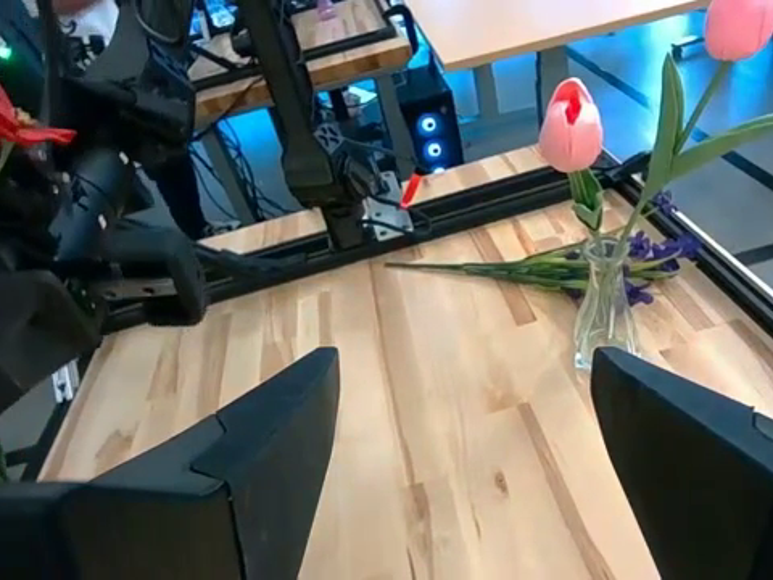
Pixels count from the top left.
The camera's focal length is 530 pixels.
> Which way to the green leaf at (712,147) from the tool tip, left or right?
Right
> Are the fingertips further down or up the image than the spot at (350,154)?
Down
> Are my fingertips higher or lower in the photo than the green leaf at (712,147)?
Lower
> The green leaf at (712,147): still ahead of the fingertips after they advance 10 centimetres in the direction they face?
Yes
